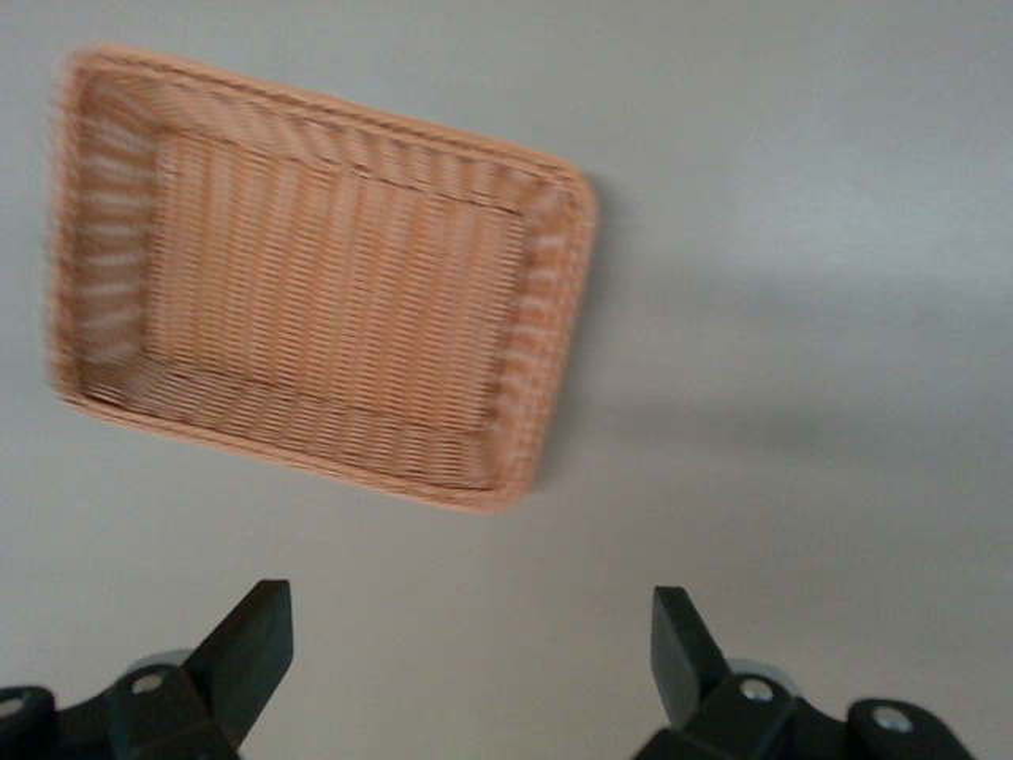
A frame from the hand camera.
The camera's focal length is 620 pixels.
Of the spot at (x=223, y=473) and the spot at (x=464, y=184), the spot at (x=223, y=473) is lower.
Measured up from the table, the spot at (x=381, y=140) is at 53 mm.
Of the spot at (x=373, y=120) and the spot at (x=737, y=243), the spot at (x=373, y=120) is higher.
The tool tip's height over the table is 317 mm.
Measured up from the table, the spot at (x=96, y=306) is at 39 mm.
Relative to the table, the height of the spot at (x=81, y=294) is 50 mm.
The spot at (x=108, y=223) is 33 mm above the table.
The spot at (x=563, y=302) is 65 mm above the table.
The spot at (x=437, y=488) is 58 mm above the table.
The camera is 461 mm above the table.
